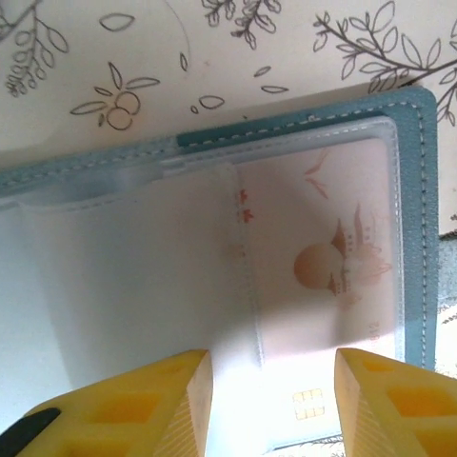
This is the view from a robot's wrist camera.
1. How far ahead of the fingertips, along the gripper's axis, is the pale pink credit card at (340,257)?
0.5 in.
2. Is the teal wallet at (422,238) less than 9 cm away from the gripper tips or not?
Yes.
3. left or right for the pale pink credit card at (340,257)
Right.
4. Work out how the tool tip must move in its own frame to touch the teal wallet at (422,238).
Right by 1.5 in / up by 1.1 in / forward by 0.6 in.
